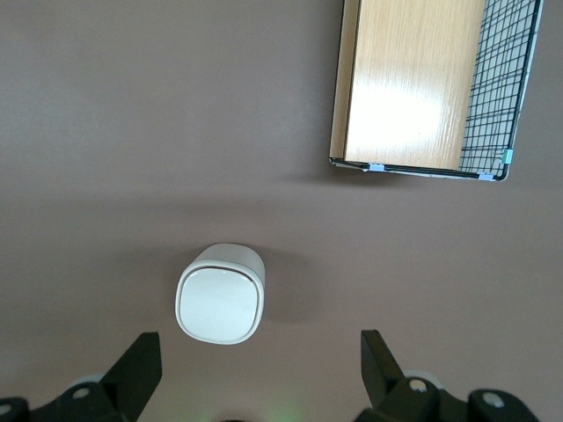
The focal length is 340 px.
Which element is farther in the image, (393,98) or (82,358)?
(82,358)

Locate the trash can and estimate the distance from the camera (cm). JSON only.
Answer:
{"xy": [221, 294], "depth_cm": 51.0}

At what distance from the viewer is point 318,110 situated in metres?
0.597

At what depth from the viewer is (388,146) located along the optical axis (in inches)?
18.03

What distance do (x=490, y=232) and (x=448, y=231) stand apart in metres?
0.082

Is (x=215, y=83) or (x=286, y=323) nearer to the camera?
(x=215, y=83)

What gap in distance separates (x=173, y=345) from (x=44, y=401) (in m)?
0.300

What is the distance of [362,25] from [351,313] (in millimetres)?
497

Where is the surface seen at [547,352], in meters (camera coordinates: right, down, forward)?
(0.532, 0.285, 0.681)

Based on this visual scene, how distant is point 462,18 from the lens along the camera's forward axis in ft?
1.409

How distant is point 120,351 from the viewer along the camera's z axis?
67.3 cm

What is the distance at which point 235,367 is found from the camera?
0.682 m

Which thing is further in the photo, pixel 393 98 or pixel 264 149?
pixel 264 149

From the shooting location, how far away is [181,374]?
2.243 feet

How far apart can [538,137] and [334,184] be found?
379 mm

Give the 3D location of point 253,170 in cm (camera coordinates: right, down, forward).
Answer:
(-5.7, -7.5, 61.4)

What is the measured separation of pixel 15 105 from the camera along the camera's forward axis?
590 millimetres

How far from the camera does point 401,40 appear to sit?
0.435 metres
